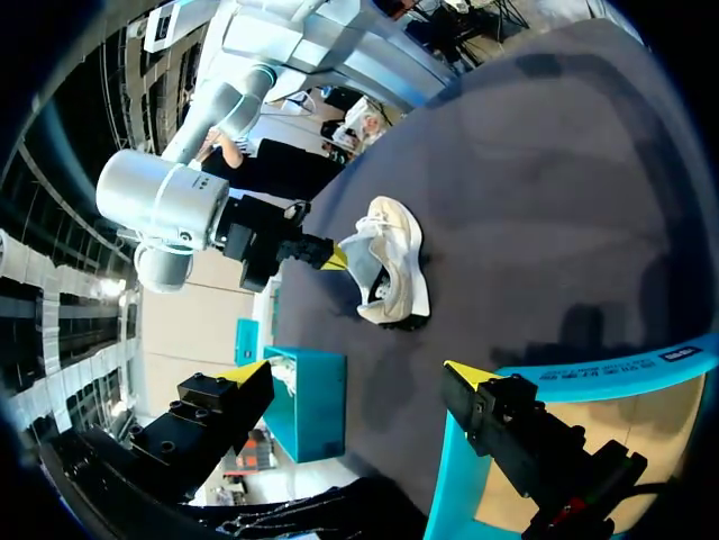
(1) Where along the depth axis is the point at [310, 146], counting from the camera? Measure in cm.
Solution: 271.9 centimeters
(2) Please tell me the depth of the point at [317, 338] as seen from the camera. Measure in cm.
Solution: 75.8 centimeters
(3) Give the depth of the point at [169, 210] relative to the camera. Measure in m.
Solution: 0.195 meters
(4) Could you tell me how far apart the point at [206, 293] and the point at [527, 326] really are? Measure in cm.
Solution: 244.9 centimeters
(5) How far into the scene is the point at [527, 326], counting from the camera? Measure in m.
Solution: 0.259 meters
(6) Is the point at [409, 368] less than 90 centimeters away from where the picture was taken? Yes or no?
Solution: Yes
